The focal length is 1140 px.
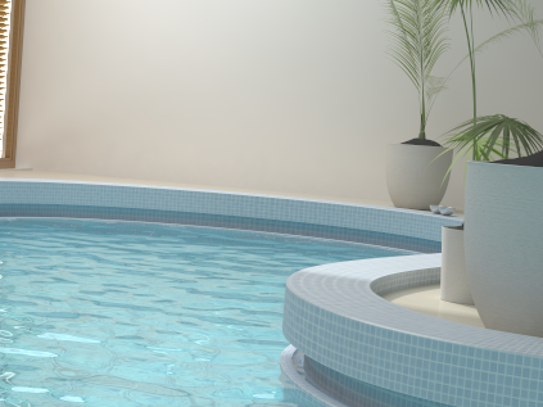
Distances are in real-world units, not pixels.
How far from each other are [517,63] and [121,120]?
4472 millimetres

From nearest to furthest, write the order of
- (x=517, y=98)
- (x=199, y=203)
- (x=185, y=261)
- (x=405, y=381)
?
(x=405, y=381) < (x=185, y=261) < (x=199, y=203) < (x=517, y=98)

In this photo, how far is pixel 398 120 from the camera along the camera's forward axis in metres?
12.7

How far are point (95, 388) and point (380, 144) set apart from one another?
9.00 meters

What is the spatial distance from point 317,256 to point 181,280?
222cm

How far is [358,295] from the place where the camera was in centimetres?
457

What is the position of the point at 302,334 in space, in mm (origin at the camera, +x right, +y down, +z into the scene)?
(113, 497, 4376)

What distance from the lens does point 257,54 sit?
12975 mm

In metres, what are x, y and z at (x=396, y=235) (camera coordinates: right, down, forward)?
(1.08, 0.28, 10.17)

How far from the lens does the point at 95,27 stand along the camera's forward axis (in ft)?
43.8

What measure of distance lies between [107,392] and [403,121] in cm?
906

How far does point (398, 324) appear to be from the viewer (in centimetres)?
396

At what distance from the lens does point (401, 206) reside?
1167 cm

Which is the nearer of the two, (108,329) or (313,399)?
(313,399)

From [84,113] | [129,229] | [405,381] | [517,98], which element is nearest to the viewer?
[405,381]

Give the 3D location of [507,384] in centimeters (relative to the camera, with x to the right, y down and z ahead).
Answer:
(72, 56, 365)

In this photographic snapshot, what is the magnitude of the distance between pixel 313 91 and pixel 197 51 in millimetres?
1435

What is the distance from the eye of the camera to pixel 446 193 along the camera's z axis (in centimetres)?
1264

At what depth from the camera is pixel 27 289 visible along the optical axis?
6.11 meters

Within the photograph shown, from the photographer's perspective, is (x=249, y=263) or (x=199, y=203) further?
(x=199, y=203)

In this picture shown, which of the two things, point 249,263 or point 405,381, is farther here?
point 249,263

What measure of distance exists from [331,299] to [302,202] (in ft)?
20.1

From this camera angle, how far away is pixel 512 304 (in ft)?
13.6
